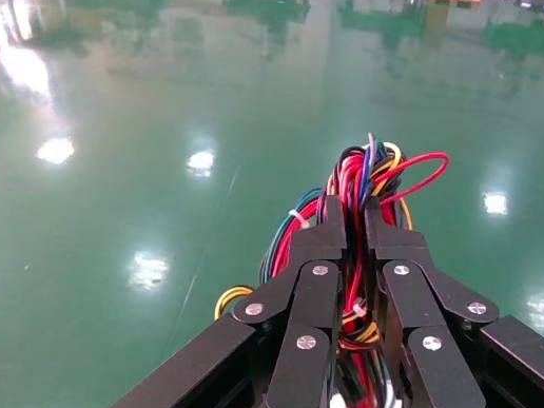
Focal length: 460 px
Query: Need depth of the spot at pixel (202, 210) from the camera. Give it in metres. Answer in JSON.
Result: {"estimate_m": 1.82}
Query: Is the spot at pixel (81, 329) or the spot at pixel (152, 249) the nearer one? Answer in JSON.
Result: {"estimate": "spot at pixel (81, 329)"}
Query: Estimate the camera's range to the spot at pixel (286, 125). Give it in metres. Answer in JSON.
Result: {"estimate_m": 2.36}
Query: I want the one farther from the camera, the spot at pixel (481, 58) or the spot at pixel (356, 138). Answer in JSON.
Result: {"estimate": "spot at pixel (481, 58)"}
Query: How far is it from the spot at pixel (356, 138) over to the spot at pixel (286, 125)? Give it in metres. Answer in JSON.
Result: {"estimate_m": 0.37}
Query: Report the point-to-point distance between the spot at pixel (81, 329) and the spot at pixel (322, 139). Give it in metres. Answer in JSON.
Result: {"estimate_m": 1.37}
